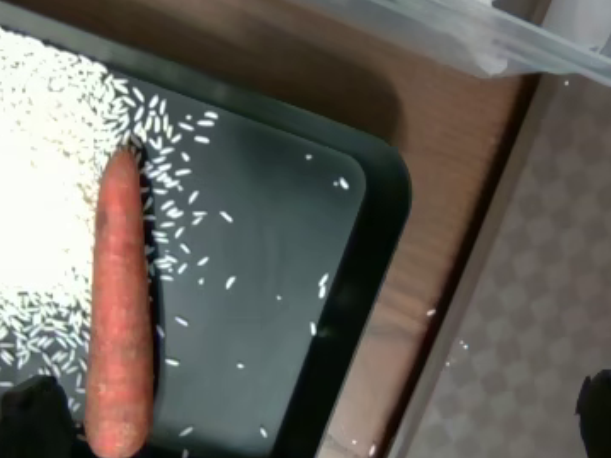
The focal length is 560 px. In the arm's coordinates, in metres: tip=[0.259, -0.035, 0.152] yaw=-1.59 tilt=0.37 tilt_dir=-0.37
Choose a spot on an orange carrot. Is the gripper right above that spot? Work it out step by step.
Orange carrot: at (121, 344)
Spot straight below the gripper: (271, 245)
Error right in the picture ≈ -0.063 m
Error up in the picture ≈ -0.037 m
Picture right, in the arm's axes = (cos(yaw), sin(yaw)) = (cos(-1.59), sin(-1.59)) = (-0.019, -1.000)
Picture up, in the arm's axes = (-sin(yaw), cos(yaw)) = (1.000, -0.019)
Move = error right × picture right + error up × picture up = -0.063 × (-0.019, -1.000) + (-0.037) × (1.000, -0.019) = (-0.036, 0.064) m
Target = tip + move = (0.259, -0.035) + (-0.036, 0.064) = (0.223, 0.029) m
Length of the move = √((-0.036)² + 0.064²) = 0.073 m
Lined up (within 0.02 m)? 0.073 ≥ 0.02, so no
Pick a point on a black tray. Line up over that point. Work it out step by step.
Black tray: at (319, 227)
Spot straight below the gripper: (271, 245)
Error right in the picture ≈ 0.021 m
Error up in the picture ≈ 0.007 m
Picture right, in the arm's axes = (cos(yaw), sin(yaw)) = (cos(-1.59), sin(-1.59)) = (-0.019, -1.000)
Picture up, in the arm's axes = (-sin(yaw), cos(yaw)) = (1.000, -0.019)
Move = error right × picture right + error up × picture up = 0.021 × (-0.019, -1.000) + 0.007 × (1.000, -0.019) = (0.007, -0.021) m
Target = tip + move = (0.259, -0.035) + (0.007, -0.021) = (0.266, -0.056) m
Length of the move = √(0.007² + (-0.021)²) = 0.022 m
Lined up before the move (within 0.02 m)? 0.022 ≥ 0.02, so no
